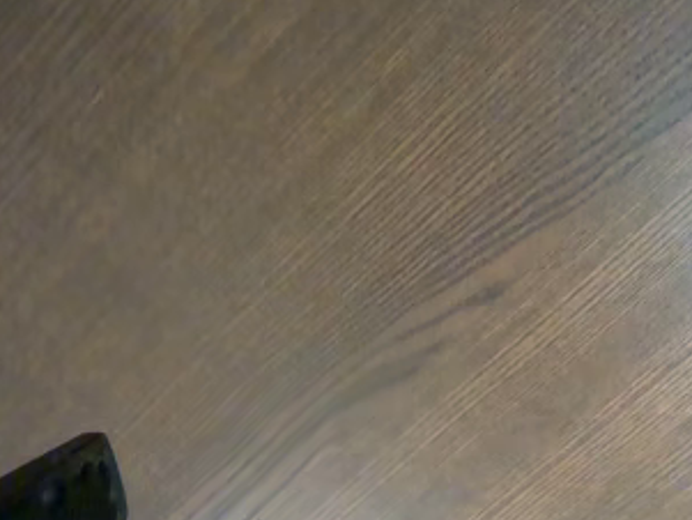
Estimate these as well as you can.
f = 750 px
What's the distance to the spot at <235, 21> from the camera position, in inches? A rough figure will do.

11 in

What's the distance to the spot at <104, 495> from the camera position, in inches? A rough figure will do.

4 in

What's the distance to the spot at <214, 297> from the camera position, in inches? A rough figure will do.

13 in

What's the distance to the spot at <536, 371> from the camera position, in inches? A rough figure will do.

12 in

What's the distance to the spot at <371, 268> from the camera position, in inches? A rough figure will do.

12 in

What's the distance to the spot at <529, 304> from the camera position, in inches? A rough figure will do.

12 in

